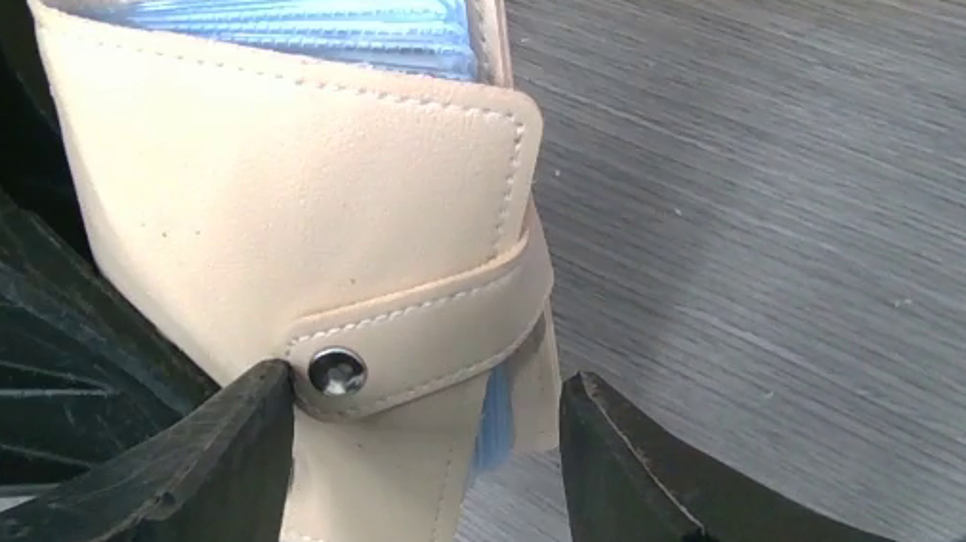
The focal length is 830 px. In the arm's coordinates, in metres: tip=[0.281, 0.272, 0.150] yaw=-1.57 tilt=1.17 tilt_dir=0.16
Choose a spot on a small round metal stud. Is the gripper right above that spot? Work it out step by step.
Small round metal stud: pixel (338, 373)
Going straight down, the gripper lands at: (424, 387)
Gap right in the picture ≈ -0.011 m
Gap up in the picture ≈ 0.001 m
Picture right, in the arm's axes = (cos(yaw), sin(yaw)) = (cos(-1.57), sin(-1.57)) = (0.001, -1.000)
Picture up, in the arm's axes = (-sin(yaw), cos(yaw)) = (1.000, 0.001)
Move = gap right * picture right + gap up * picture up = -0.011 * (0.001, -1.000) + 0.001 * (1.000, 0.001) = (0.001, 0.011) m
Goal = tip + move = (0.281, 0.272) + (0.001, 0.011) = (0.282, 0.283) m
Distance to move = sqrt(0.001^2 + 0.011^2) = 0.011 m
Lined up (within 0.02 m)? 0.011 < 0.02, so yes
